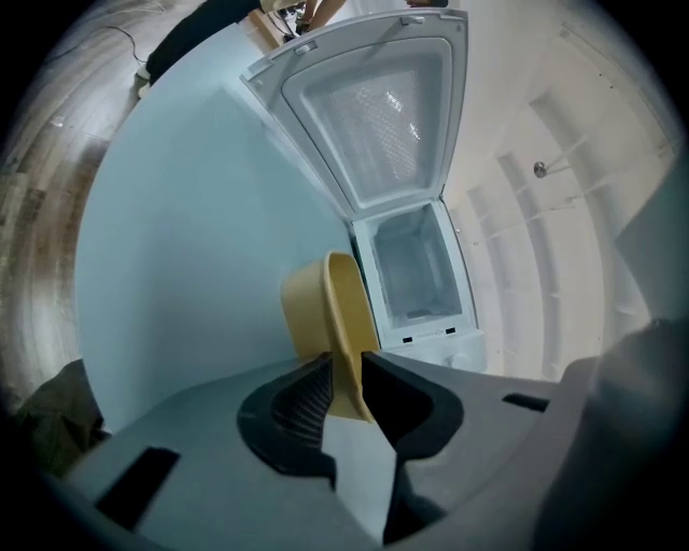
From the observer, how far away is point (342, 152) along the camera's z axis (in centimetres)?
21.7

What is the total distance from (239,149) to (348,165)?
18.4 cm

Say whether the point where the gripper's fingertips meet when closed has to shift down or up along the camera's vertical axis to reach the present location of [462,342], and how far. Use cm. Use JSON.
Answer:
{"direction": "down", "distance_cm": 9.6}

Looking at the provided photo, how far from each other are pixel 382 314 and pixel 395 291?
0.845 feet

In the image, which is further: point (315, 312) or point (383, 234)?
point (383, 234)

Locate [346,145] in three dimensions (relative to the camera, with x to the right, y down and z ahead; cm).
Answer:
(0.0, -19.4, 20.8)

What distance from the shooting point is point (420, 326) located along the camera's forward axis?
0.351 m

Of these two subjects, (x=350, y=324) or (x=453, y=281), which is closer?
(x=350, y=324)

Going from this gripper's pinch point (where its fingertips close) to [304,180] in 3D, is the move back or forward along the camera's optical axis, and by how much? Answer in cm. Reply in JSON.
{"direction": "forward", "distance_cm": 11.4}

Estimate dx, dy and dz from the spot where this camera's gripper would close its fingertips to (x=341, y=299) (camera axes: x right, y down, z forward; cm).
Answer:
(-1.3, -2.2, 8.6)

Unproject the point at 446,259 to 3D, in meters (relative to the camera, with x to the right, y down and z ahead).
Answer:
(0.244, -0.035, 0.360)

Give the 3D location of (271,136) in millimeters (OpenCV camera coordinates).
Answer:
(-91, -170, 154)

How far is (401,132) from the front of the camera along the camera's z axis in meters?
0.190

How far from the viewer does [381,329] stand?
0.375 meters

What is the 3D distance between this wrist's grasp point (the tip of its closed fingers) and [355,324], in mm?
85

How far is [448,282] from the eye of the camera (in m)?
0.378

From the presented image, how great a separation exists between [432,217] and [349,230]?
22.0cm

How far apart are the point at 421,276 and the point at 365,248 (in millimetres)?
313

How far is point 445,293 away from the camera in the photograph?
1.415ft

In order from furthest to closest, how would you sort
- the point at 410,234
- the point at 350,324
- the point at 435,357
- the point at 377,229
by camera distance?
the point at 410,234, the point at 377,229, the point at 435,357, the point at 350,324

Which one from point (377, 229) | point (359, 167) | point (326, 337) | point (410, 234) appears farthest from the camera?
point (410, 234)

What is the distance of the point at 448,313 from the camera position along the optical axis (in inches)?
14.24

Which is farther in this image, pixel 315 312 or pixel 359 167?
pixel 359 167

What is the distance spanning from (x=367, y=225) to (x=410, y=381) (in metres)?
0.406

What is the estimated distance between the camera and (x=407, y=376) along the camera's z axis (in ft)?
0.210

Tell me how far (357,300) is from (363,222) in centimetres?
27.0

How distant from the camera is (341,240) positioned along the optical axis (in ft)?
1.141
